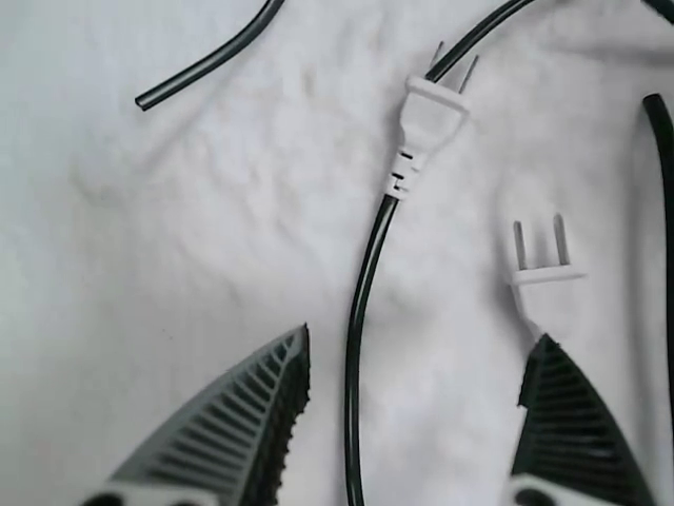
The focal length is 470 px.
**farther from camera: the corded plug at pixel (431,105) or the table at pixel (159,242)?**
table

**depth from camera for the surface at (206,163)
(Unit: centimeters)**
17.5

**camera distance: the surface at (280,402) less than the surface at (628,395)?**
yes

**how far away is the surface at (108,236) from the camera in this shot
(Unit: centimeters)**
17.9

**does the surface at (145,143) exceed 23 cm in distance from the camera**
no

